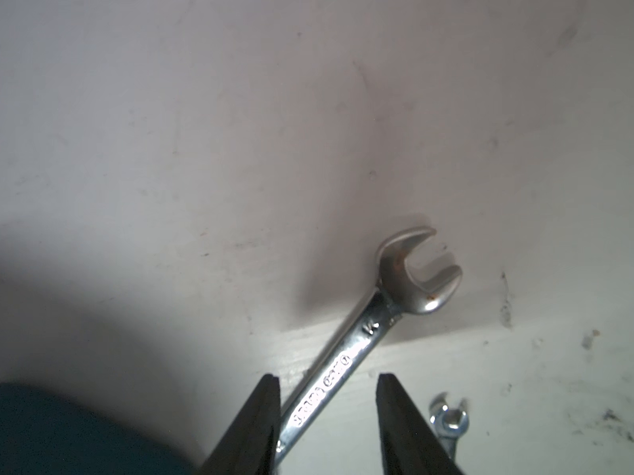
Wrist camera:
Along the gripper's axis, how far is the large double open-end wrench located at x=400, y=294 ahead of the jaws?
2.1 centimeters forward.

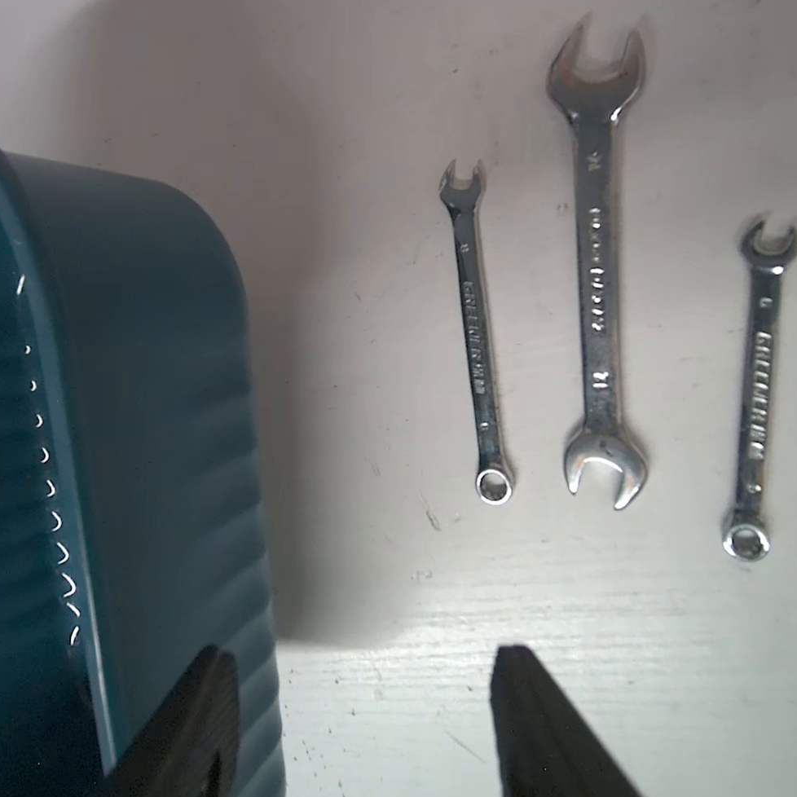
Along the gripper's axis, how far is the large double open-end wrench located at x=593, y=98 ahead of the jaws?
13.8 centimeters forward.

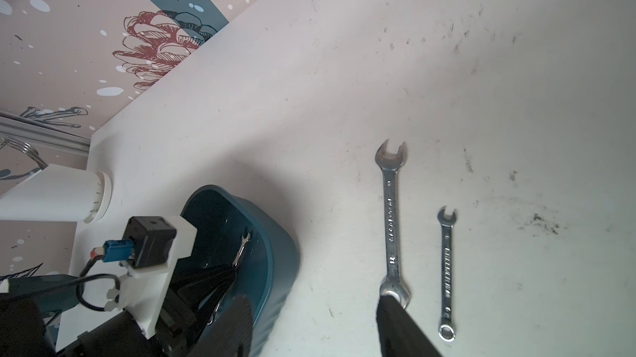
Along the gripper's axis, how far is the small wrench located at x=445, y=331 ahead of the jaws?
5.8 centimeters forward.

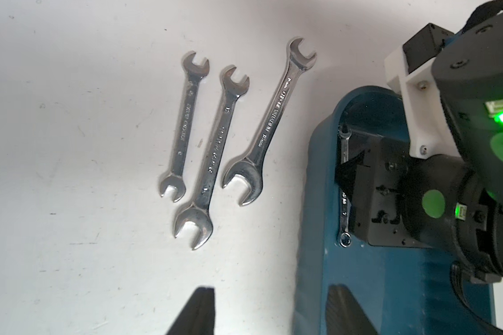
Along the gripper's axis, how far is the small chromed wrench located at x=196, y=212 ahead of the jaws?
12.3 centimeters forward.

